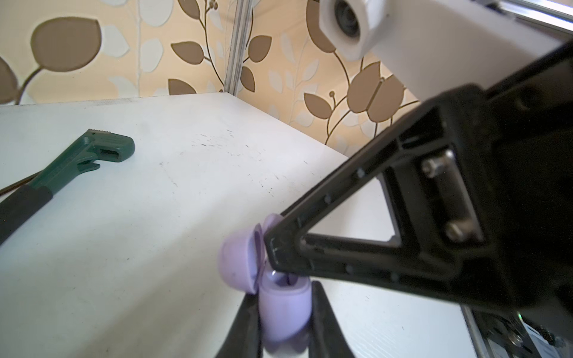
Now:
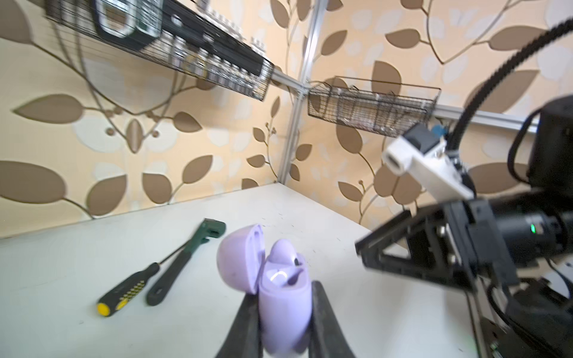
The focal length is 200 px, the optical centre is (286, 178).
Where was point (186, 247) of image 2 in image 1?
[38, 178]
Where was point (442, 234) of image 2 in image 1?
moved
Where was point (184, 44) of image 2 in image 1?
out of view
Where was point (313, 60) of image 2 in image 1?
out of view
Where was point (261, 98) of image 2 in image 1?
out of view
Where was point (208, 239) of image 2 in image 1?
[96, 164]
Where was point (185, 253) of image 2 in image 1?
[33, 189]
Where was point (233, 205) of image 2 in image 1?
[154, 115]
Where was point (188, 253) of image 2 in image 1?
[44, 190]
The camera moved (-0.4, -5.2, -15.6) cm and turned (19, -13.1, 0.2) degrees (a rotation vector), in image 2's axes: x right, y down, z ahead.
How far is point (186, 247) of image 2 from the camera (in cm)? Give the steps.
Same point in image 1: (38, 178)
Lens distortion: small
With the camera's turn undone = (38, 178) rotated by (-19, 13.1, -0.2) degrees = (121, 240)
Shift in x = 121 - 186 = -65 px
Pixels from centre = 121 - 286 = -165 px
Depth = (focal length * move right - pixels from centre * move ahead) / shift = (200 * (-0.4) - (-165) * (-15.6)) / (-65) = (-80 - 2574) / (-65) = -2654 / (-65) = 40.8 cm
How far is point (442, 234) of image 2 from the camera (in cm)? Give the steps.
Same point in image 1: it moved, so can't triangulate
Depth by eye ≈ 16.0 cm
